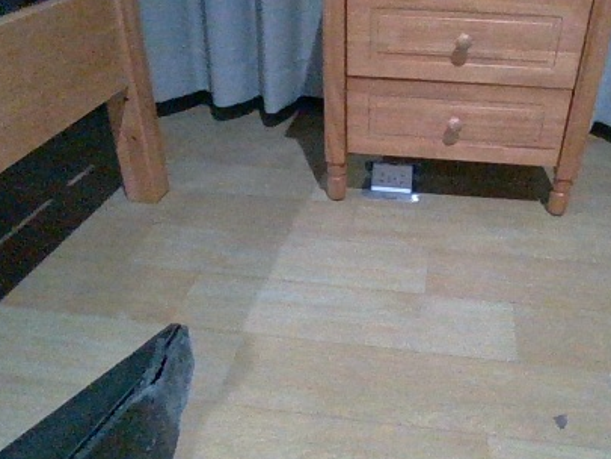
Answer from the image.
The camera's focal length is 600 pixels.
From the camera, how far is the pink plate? This photo doesn't show any pink plate.
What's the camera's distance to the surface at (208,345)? Roughly 842 mm.
